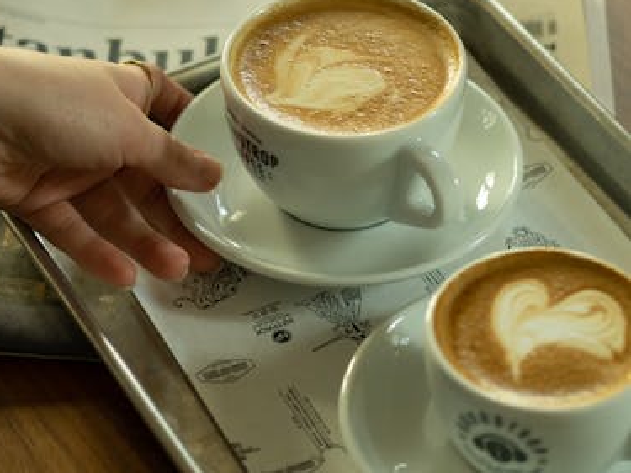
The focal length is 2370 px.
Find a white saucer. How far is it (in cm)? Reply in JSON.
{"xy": [347, 251], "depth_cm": 96.4}
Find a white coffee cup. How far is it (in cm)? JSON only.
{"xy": [349, 106], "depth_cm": 96.2}
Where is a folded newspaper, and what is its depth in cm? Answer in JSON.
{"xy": [164, 22], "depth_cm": 114.5}
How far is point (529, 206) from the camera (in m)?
0.99
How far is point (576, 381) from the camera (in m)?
0.84
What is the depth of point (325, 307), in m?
0.96
